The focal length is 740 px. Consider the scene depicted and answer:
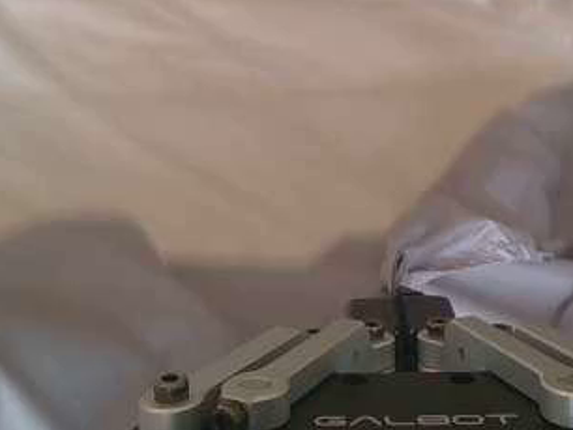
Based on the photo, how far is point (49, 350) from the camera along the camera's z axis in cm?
25.3

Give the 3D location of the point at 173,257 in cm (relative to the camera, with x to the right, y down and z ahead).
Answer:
(-6.4, 2.3, 44.0)

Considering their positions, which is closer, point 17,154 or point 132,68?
point 17,154

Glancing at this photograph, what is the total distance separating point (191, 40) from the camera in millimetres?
766

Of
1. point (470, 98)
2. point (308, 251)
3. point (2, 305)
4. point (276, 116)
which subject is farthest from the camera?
point (470, 98)

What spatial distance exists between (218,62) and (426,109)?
0.687 feet

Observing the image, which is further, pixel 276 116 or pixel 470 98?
pixel 470 98

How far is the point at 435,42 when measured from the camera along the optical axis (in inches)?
35.20

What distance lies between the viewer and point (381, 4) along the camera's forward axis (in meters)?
1.008

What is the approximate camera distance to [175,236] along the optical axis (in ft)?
1.503

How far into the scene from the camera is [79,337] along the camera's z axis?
27.0cm

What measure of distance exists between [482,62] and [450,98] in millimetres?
136

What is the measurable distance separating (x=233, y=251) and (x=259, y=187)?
7.9 cm

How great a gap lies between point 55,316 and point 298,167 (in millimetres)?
306

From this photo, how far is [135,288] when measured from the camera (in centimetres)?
32.5

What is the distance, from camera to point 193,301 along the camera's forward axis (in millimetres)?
319

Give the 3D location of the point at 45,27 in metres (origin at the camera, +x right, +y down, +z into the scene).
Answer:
(-0.233, -0.184, 0.725)

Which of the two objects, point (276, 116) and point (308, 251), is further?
point (276, 116)

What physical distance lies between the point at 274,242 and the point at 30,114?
22.7cm

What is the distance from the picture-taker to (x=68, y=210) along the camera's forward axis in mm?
459

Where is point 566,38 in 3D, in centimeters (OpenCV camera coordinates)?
(40.1, -25.3, 100.7)

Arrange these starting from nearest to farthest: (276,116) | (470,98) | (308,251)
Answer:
(308,251)
(276,116)
(470,98)

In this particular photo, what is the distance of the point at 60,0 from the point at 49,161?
13.70 inches
